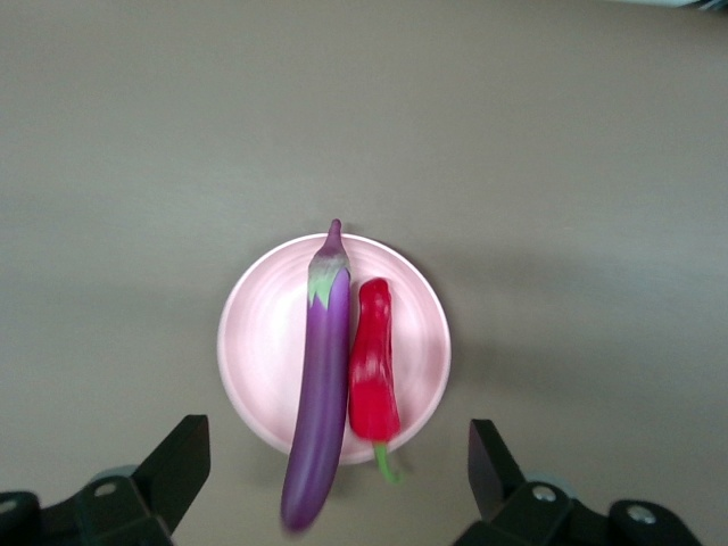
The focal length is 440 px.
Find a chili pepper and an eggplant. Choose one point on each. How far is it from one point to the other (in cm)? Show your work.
Chili pepper: at (375, 423), depth ≈ 35.3 cm
Eggplant: at (314, 455), depth ≈ 34.0 cm
Gap across the image ≈ 5.2 cm
Depth gap = 35.3 - 34.0 = 1.3 cm
Total distance = √(gap across the image² + depth gap²) = √(5.2² + 1.3²) = 5.4 cm
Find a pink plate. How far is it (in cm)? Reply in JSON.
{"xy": [262, 332], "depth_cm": 39.9}
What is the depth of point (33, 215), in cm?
41.6
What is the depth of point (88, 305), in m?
0.417
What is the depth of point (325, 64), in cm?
38.8
